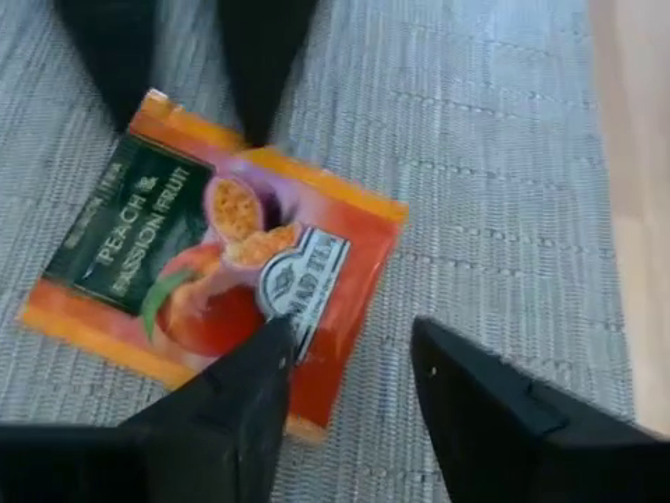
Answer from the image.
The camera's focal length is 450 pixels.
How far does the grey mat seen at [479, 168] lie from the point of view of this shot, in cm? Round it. Roughly 16 centimeters from the viewpoint.
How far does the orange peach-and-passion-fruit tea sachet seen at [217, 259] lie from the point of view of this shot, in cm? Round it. I'd say 12 centimeters.
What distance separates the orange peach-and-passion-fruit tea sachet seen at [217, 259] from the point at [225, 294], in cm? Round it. The distance is about 1 centimeter.
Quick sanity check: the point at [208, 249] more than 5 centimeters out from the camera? Yes
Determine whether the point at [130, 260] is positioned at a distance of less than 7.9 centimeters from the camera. No
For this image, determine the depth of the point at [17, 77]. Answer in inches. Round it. Maybe 5 inches.
